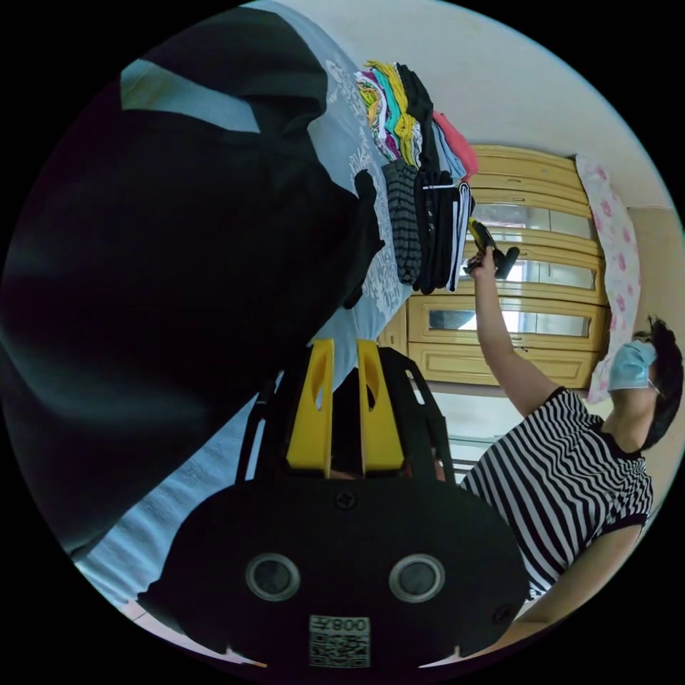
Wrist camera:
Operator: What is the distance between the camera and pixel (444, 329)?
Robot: around 1.403 m
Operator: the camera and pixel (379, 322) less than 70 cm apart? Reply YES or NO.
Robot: YES
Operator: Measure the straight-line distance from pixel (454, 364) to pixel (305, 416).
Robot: around 1.641 m
